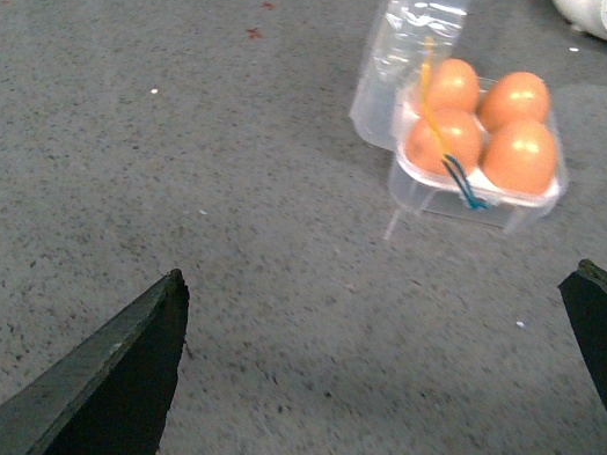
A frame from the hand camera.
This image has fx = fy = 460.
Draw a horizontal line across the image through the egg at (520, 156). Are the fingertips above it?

No.

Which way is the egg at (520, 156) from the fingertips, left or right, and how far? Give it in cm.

That's 9.6 cm to the right.

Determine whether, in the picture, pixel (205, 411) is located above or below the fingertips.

Pixel (205, 411) appears below the fingertips in the picture.

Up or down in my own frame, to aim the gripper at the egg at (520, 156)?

Go down.

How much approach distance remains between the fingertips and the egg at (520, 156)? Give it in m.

The egg at (520, 156): 0.150 m.

